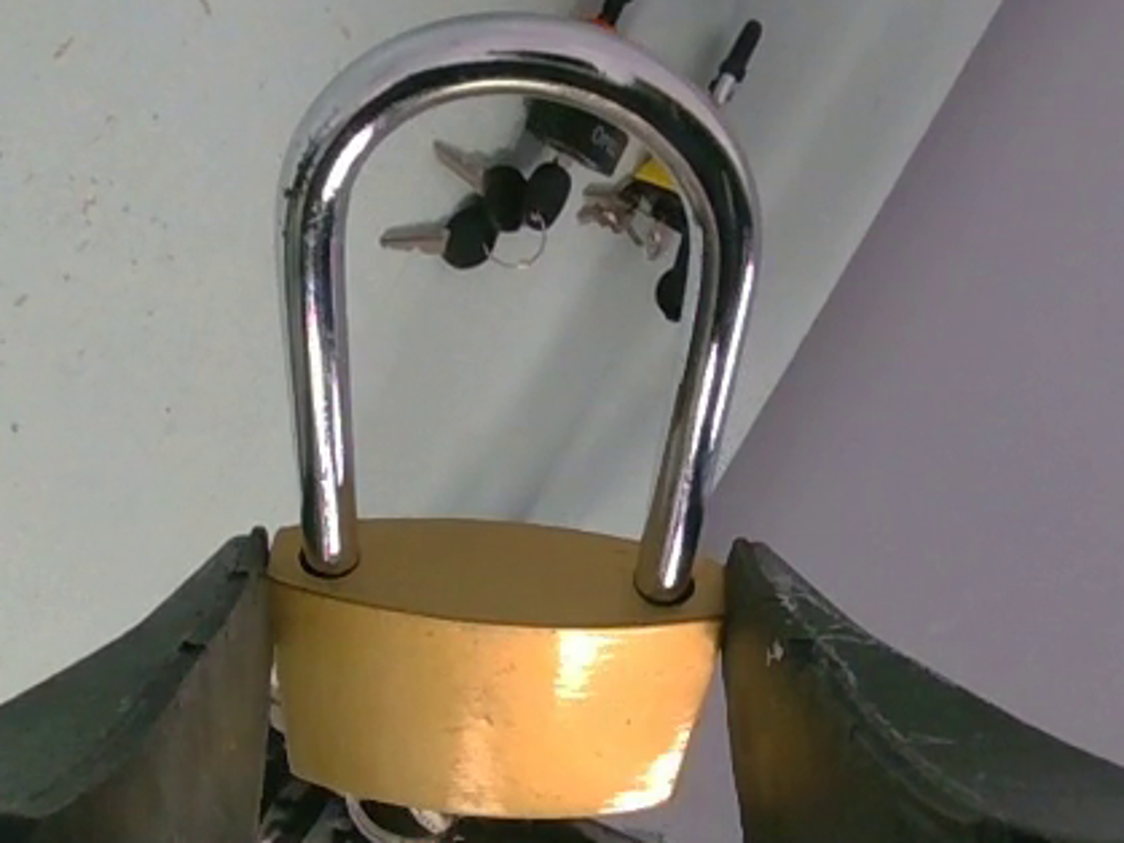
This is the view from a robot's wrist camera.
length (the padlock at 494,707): 8.8 centimeters.
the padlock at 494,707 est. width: 4.8 centimeters.
